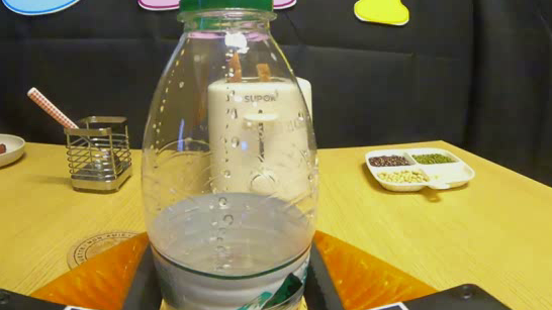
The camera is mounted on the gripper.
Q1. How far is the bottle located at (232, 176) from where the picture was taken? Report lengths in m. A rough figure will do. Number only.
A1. 0.10

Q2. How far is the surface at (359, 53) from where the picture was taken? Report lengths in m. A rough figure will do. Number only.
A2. 0.69

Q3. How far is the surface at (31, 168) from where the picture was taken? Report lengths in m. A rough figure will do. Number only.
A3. 0.45

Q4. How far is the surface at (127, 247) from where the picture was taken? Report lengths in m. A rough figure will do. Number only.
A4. 0.13

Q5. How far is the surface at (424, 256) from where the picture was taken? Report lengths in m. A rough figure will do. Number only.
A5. 0.28

